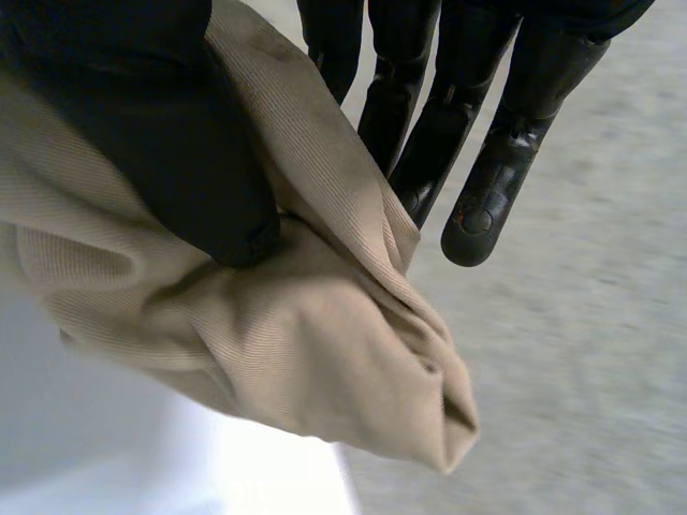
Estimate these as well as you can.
How distant is the spot at pixel x=27, y=318 from the spot at pixel x=459, y=92 (cm)?
23
I want to know how far the spot at pixel x=531, y=403 is from the camera. Answer in cm.
47
What's the distance from my viewpoint to the spot at pixel x=545, y=293 (cm)?
49
Is the spot at pixel x=27, y=318 farther from the camera than the spot at pixel x=530, y=449?
nope
